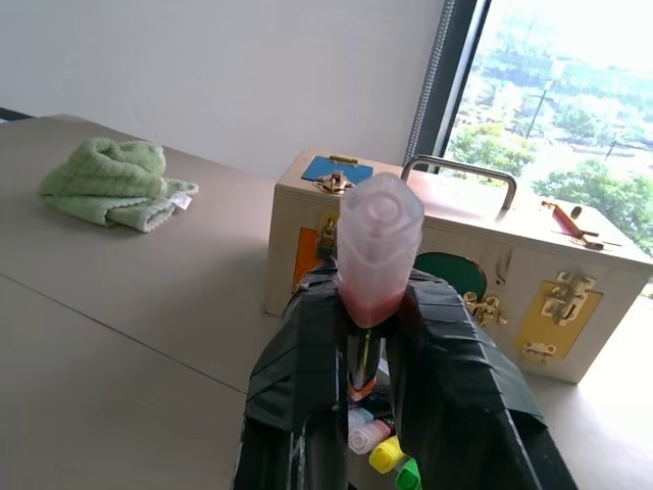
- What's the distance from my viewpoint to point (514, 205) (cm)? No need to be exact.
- ~35 cm
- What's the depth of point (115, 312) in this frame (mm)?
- ~331 mm
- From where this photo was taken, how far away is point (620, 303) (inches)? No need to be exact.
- ~12 in
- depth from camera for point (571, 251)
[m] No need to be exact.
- ~0.30 m
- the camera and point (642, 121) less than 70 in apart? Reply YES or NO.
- YES
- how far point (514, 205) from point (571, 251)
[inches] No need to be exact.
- ~3 in
